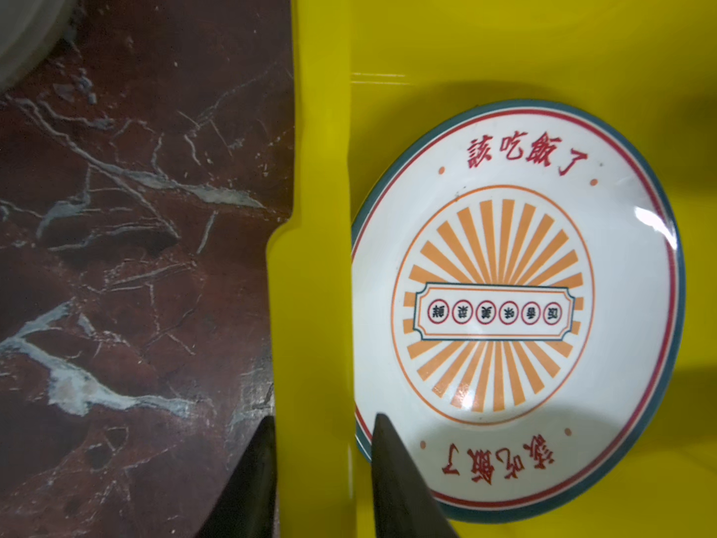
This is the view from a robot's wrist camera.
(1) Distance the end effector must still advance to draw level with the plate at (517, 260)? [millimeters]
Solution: 96 millimeters.
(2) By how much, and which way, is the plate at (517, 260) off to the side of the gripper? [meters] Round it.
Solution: 0.11 meters right.
